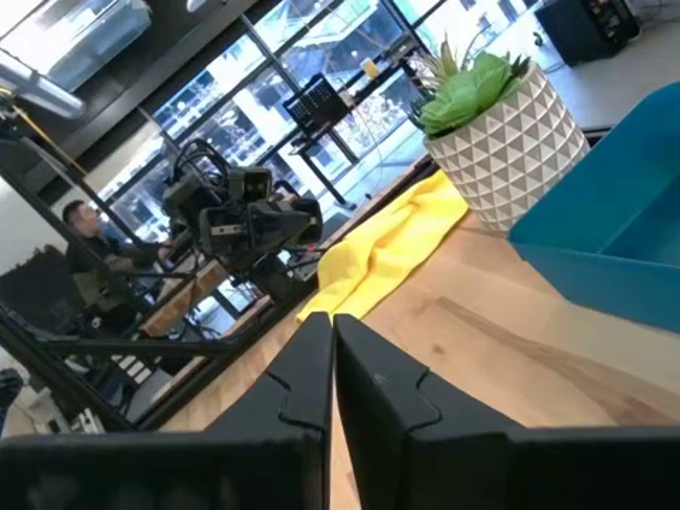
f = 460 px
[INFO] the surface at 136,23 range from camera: 418.4 cm
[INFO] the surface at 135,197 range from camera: 451.8 cm
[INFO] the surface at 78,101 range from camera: 414.2 cm
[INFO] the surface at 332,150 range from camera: 466.6 cm
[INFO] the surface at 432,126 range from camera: 47.9 cm
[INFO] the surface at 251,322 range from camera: 78.9 cm
